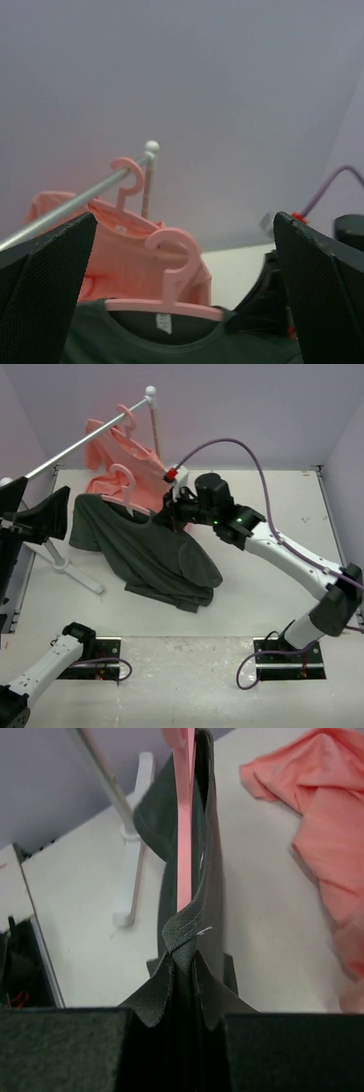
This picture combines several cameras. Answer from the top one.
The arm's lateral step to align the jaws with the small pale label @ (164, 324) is 3.8 centimeters to the left.
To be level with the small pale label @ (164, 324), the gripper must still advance 4.8 centimeters.
